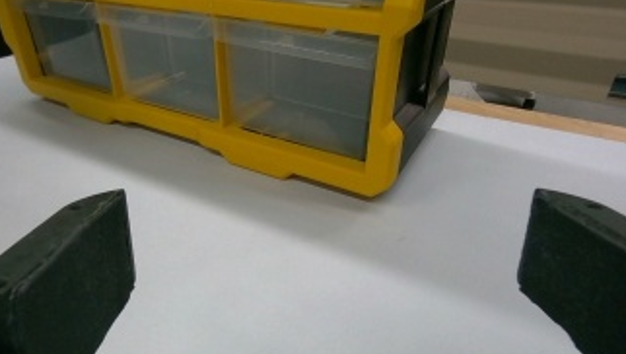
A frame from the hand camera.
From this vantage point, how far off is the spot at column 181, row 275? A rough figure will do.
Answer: 9 in
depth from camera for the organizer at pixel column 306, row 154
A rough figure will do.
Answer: 11 in
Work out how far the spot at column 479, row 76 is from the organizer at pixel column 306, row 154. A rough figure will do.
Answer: 49 in
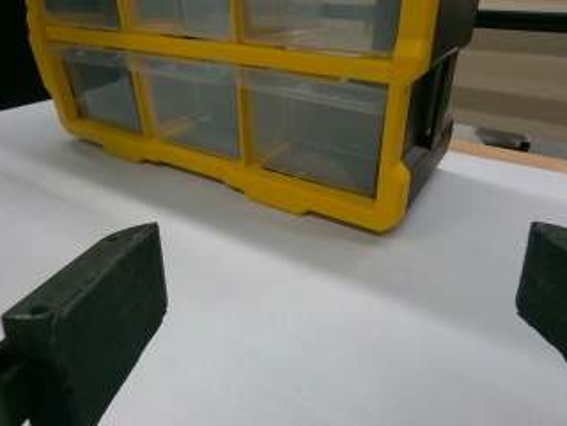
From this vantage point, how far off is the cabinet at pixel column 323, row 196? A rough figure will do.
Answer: 11 in
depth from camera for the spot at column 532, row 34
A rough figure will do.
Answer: 43 in
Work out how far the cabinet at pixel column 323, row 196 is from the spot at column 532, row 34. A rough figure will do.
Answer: 47 in
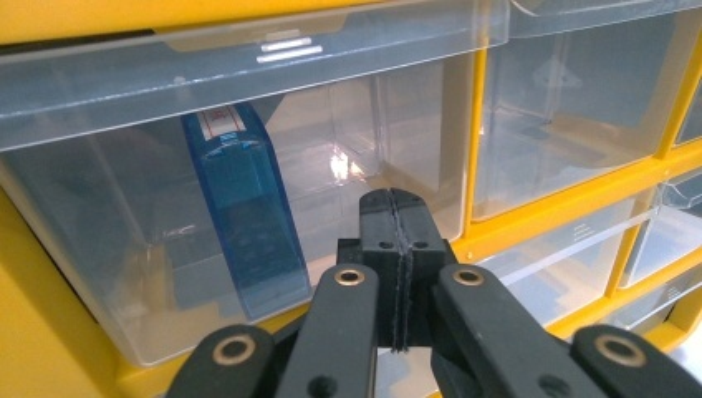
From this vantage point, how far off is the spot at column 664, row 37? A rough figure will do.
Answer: 6 in
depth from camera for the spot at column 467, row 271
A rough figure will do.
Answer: 3 in
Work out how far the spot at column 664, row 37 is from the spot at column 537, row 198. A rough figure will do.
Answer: 3 in
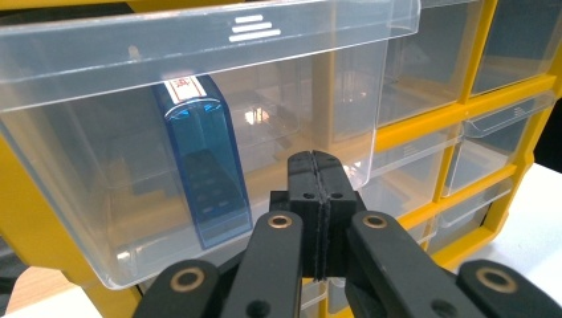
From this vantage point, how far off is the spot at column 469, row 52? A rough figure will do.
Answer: 8 in
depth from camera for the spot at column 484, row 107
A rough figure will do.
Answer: 9 in
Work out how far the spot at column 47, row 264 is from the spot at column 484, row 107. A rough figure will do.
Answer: 11 in
